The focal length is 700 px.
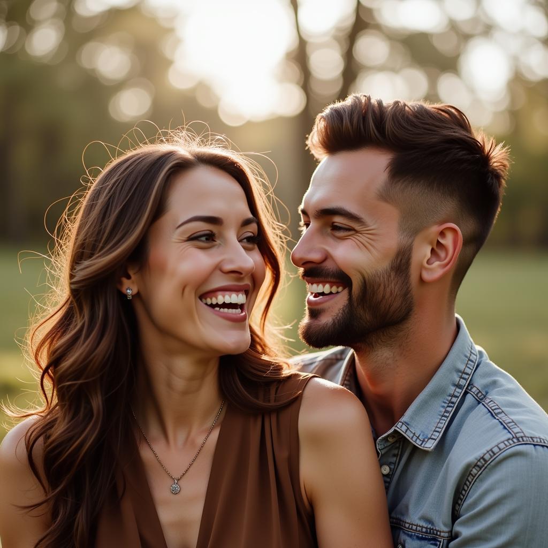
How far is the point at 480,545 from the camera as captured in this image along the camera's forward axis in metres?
2.70

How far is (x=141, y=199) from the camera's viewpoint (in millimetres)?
3094

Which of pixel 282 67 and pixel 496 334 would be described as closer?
pixel 496 334

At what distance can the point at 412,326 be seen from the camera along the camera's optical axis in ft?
11.3

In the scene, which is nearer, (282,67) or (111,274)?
(111,274)

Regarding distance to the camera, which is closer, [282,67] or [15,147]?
[282,67]

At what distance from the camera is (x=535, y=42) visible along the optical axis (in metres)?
21.7

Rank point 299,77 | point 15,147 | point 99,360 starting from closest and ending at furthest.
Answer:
point 99,360
point 299,77
point 15,147

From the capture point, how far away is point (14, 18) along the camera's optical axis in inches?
1070

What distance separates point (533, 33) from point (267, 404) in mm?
20276

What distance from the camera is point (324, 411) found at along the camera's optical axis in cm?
306

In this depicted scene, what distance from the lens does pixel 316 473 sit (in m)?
2.99

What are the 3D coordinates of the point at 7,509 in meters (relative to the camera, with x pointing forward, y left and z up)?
(3.09, 1.17, -1.03)

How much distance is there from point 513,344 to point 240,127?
26167 mm

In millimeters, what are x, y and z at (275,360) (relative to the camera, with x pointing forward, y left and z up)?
(3551, -9, -439)

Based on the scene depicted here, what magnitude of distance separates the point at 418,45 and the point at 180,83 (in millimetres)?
20210

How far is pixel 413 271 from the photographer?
3.44m

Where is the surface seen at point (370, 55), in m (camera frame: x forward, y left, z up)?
(18.23, -2.51, 5.67)

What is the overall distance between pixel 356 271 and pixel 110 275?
118cm

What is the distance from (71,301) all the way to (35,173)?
117 feet

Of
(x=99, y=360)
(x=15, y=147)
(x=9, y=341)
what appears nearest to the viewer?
(x=99, y=360)

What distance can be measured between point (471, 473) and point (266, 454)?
2.88ft

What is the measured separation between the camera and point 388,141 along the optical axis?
11.8 ft
